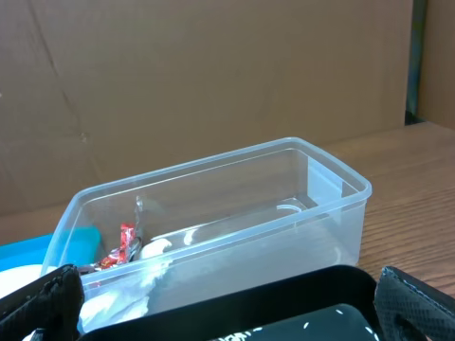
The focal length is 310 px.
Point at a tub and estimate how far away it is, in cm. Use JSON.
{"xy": [211, 207], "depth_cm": 45.6}
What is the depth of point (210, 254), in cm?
26.7
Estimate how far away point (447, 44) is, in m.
0.57
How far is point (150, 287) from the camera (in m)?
0.27
